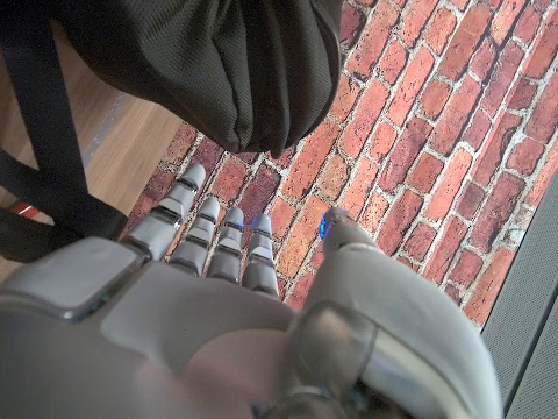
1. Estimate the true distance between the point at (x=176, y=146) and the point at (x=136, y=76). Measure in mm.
I'd say 454mm.
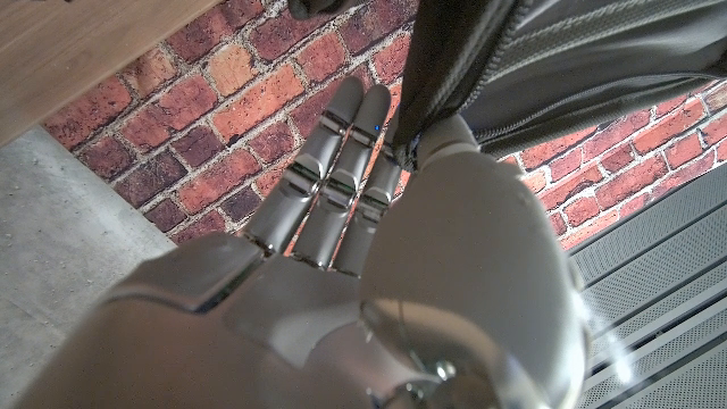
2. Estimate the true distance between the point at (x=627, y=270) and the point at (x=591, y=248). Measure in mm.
I'd say 165mm.
